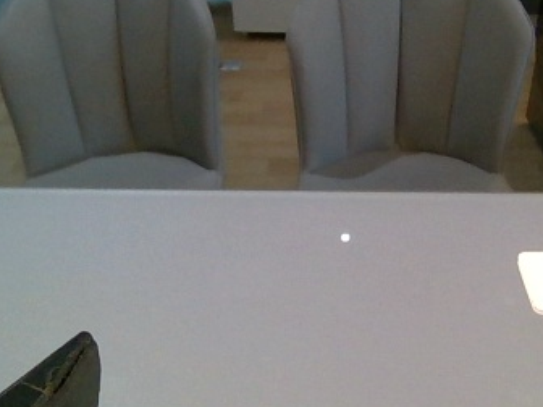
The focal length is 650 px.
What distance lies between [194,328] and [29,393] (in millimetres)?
533

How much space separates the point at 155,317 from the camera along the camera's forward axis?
62.5cm

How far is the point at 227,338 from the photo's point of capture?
0.595 m

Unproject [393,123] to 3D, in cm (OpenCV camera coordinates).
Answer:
(25.4, -16.6, 133.2)

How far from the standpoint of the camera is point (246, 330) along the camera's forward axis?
602 mm

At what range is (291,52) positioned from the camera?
1225 mm

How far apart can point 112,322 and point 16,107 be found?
2.746 ft

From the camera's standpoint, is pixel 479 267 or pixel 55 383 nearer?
pixel 55 383

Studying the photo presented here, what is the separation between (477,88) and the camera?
1206mm

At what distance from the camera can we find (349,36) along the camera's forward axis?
1.220 meters

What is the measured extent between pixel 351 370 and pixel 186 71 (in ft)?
2.836

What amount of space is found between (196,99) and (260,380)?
0.850 m

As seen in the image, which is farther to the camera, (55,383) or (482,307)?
(482,307)

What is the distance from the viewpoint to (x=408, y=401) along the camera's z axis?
0.517 meters

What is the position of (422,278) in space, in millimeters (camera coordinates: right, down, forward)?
(156, 78, 655)

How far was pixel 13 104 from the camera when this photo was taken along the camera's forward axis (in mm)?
1311

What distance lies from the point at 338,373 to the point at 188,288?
19.1 cm

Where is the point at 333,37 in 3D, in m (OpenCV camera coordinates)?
(0.118, -0.312, 1.216)

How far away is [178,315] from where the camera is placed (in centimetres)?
62.5

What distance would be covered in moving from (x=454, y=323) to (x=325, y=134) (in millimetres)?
767
